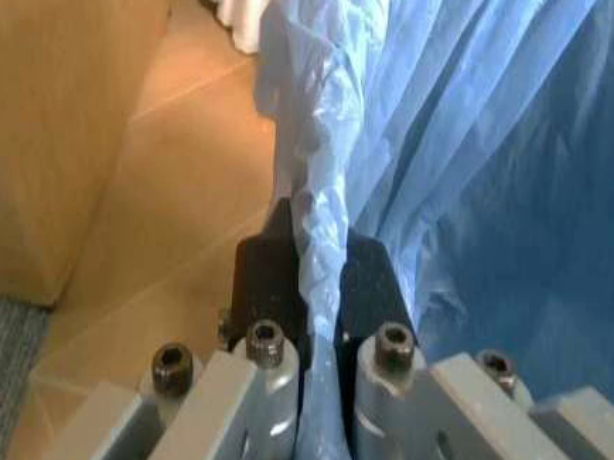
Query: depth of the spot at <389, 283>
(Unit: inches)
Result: Looks like 4.4 inches.
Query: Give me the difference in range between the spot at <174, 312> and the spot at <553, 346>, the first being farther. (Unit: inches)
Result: Estimated 6.3 inches.
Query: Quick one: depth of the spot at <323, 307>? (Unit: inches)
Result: It's 3.9 inches away.
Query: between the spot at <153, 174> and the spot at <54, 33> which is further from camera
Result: The spot at <153, 174>, it's more distant.
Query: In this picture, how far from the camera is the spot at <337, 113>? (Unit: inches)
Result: Somewhere near 4.2 inches.
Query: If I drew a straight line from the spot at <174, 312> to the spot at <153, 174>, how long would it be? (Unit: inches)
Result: That's roughly 4.5 inches.
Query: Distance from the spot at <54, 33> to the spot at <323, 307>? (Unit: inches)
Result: Somewhere around 10.9 inches.
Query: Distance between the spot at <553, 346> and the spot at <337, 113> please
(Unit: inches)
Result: Roughly 7.9 inches in a straight line.
